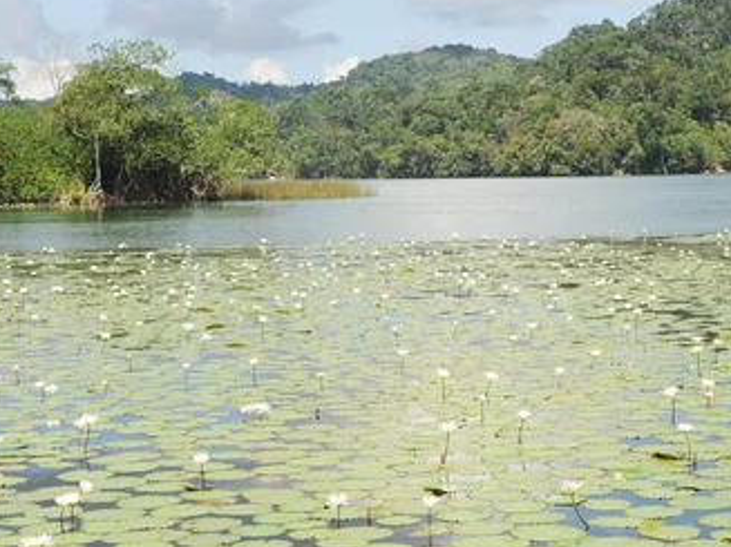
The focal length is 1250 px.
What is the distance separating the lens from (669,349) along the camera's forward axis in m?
12.8

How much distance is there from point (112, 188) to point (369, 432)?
206 feet

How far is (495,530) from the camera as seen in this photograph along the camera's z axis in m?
6.59

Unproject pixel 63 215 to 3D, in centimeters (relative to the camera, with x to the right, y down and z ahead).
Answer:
(-1368, -261, 5730)

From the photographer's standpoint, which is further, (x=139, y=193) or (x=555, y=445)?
(x=139, y=193)

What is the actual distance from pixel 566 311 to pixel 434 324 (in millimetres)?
2086

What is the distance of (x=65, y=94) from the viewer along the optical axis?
66.7m

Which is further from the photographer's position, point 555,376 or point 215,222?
point 215,222

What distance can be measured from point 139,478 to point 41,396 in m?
3.33

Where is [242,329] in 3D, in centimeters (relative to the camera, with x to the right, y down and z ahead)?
(-151, 69, 1542)

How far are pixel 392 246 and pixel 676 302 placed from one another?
15.2 meters

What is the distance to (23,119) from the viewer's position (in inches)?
3011

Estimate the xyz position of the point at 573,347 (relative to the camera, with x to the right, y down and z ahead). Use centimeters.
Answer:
(219, 78, 1305)

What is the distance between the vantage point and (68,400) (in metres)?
10.7

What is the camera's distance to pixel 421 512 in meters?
6.99

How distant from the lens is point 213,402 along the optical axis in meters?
10.5

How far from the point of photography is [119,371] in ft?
40.3

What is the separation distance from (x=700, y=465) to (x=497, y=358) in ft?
15.4

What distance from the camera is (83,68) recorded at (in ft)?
224

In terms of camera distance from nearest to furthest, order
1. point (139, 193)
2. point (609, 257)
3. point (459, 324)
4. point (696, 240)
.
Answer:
point (459, 324) → point (609, 257) → point (696, 240) → point (139, 193)

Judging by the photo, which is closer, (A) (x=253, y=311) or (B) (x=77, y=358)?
(B) (x=77, y=358)

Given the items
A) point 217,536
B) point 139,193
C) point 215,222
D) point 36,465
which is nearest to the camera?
point 217,536

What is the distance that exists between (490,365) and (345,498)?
18.4 feet
